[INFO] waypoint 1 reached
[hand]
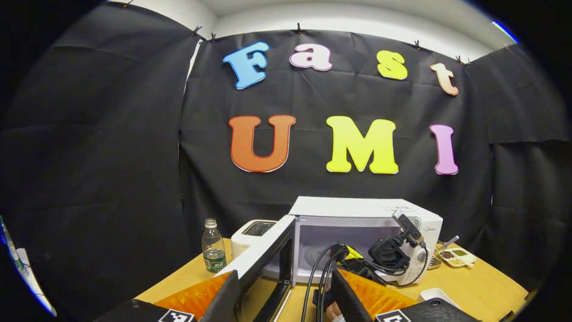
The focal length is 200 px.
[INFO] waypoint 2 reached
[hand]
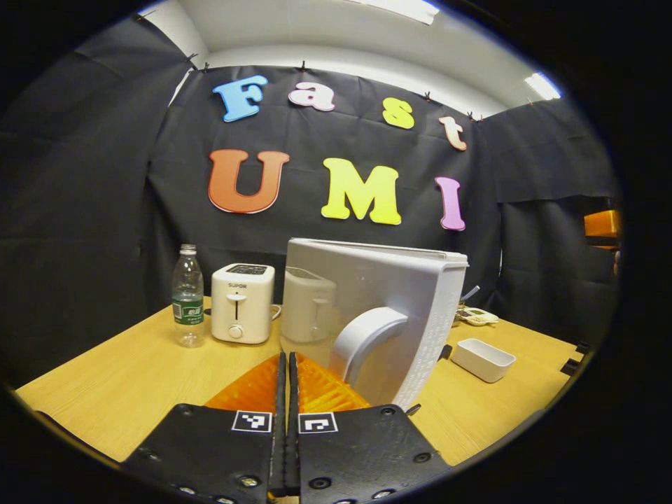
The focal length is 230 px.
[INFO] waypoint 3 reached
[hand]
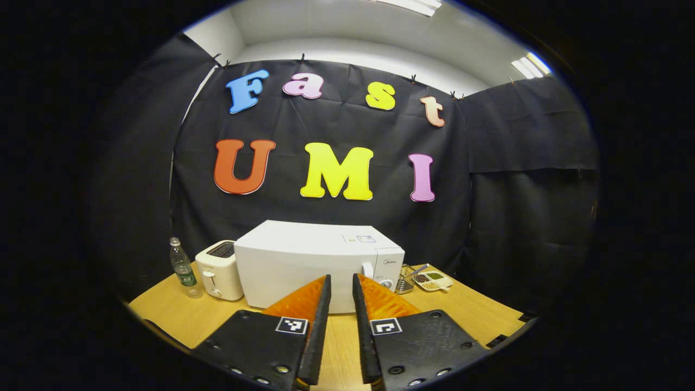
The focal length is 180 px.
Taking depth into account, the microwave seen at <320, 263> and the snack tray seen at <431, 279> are 50 centimetres apart.
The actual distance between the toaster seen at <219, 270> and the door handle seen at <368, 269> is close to 36 centimetres.
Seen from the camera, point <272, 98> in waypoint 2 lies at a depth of 74 centimetres.
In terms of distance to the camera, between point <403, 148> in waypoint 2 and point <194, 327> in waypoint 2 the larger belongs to point <403, 148> in waypoint 2.
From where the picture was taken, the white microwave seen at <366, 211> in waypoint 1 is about 44 centimetres away.
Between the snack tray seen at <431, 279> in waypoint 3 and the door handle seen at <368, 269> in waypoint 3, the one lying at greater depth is the snack tray.
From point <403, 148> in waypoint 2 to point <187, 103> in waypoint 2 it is 99 centimetres.
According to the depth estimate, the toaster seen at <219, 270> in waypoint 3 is 31 centimetres from the camera.
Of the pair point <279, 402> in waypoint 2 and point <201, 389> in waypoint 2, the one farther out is point <201, 389> in waypoint 2.
